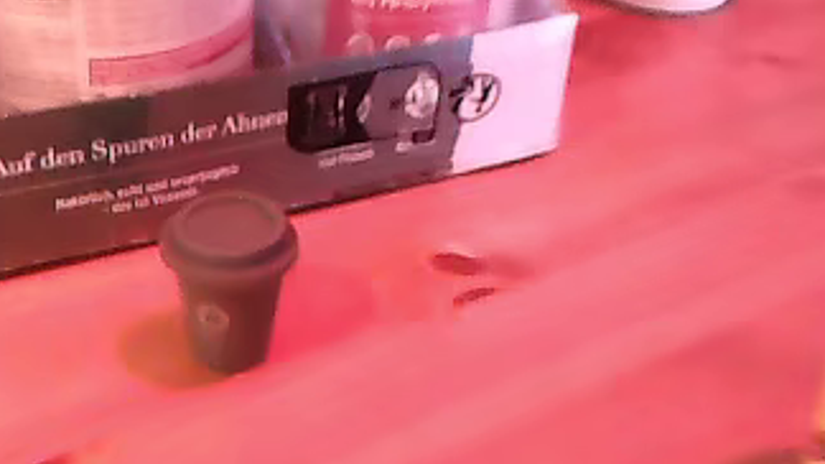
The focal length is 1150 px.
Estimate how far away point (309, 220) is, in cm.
37.5
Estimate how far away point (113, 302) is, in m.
0.336
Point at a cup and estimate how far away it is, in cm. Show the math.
Pixel: (230, 240)
Opposite edges: (213, 195), (264, 358)
Span in the image = √((264 − 213)² + (358 − 195)²) = 171 px
True span ≈ 4.7 cm
Depth = focal length × true span / span in the image = 1150 × 4.7 / 171 = 31.6 cm
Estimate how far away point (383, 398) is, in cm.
30.7
